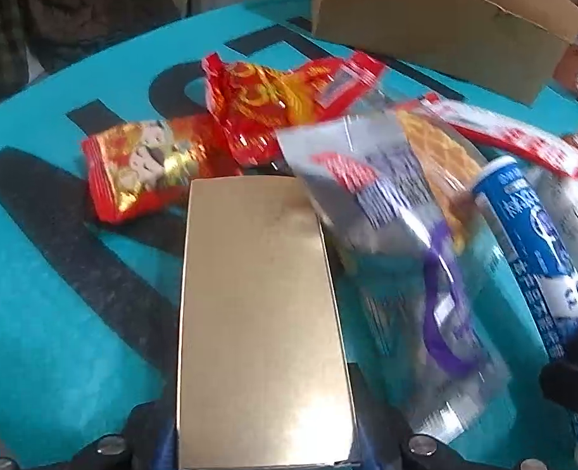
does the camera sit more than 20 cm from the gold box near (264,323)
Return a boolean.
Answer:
false
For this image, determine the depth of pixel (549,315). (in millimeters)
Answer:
130
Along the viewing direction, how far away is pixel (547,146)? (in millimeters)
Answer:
194
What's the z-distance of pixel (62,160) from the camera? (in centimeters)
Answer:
16.7
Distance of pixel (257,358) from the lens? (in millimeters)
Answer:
94
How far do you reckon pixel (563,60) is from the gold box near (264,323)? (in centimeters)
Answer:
48.9
